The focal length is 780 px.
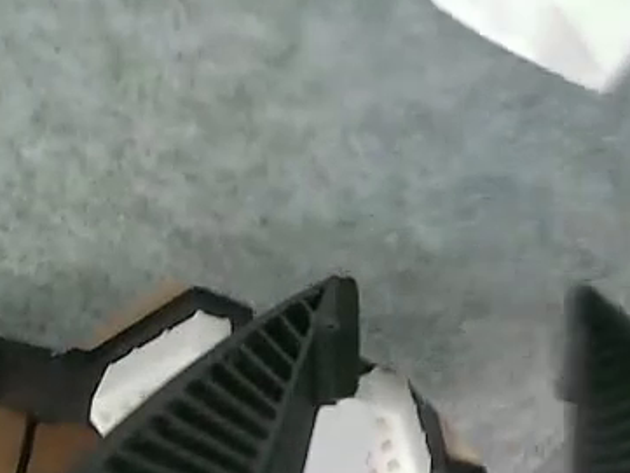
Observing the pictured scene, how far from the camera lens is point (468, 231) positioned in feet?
0.64

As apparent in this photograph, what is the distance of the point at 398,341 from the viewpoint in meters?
0.23

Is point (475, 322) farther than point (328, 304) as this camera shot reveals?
Yes

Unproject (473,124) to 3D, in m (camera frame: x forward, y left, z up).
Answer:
(0.173, -0.035, 0.025)

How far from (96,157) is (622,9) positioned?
5.11 inches

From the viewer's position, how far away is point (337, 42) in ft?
0.55

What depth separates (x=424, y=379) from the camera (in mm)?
238

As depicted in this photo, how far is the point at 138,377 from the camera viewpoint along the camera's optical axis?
0.830ft

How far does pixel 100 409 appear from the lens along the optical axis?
256 millimetres

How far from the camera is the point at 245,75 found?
177 millimetres

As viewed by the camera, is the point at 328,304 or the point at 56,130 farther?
the point at 56,130

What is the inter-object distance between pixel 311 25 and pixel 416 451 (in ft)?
0.45

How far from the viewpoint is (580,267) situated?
196mm

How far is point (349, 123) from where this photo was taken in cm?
18.0

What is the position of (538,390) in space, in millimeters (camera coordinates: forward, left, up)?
(232, -66, -46)

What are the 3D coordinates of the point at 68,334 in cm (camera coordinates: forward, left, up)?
(25.7, 7.4, -2.9)

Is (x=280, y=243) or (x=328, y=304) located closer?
(x=328, y=304)

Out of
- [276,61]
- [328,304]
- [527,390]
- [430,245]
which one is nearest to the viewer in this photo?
[328,304]

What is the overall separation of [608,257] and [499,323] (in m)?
0.04

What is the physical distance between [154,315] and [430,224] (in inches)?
3.61

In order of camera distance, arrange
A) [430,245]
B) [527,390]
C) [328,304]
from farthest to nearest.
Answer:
[527,390]
[430,245]
[328,304]

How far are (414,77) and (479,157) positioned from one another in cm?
2.6

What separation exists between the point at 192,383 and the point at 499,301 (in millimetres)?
120
